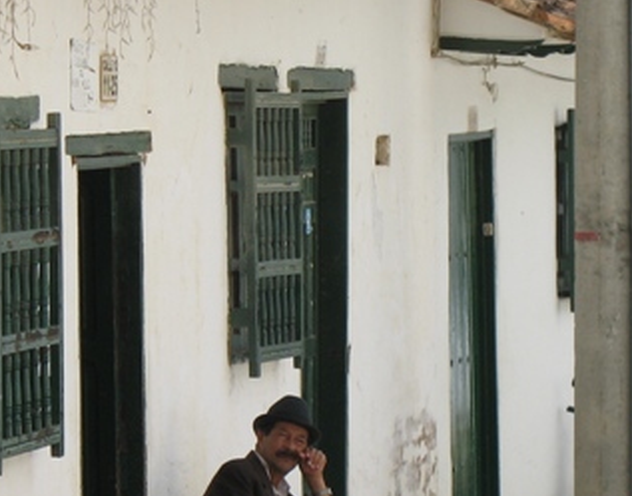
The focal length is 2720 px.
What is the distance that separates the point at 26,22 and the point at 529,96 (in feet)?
16.2

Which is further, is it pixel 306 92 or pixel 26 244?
pixel 306 92

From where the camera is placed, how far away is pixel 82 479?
379 inches

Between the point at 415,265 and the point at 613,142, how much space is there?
1173 millimetres

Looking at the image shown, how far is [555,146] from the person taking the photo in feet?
44.9

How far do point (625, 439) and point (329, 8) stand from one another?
2.14 m

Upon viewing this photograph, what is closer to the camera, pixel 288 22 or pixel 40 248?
pixel 40 248

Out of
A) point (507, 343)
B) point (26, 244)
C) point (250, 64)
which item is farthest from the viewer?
point (507, 343)

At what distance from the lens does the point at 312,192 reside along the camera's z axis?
1124cm

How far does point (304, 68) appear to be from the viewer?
35.7ft

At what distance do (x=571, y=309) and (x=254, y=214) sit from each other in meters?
3.81

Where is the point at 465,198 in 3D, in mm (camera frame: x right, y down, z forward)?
(698, -233, 12705)

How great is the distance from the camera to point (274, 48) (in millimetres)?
10637

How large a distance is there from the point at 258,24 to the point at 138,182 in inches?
46.8

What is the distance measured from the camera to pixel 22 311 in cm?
877

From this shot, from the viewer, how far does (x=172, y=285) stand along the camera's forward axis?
9859mm

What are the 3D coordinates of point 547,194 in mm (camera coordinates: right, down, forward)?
(1150, -268, 13508)

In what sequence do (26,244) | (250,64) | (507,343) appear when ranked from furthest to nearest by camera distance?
(507,343) → (250,64) → (26,244)

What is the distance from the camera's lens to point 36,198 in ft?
29.2

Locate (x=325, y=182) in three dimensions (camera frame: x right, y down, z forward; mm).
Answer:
(42, -272, 11294)

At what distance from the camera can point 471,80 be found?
1252 centimetres

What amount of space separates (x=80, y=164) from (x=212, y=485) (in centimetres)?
120

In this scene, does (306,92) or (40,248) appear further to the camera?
(306,92)
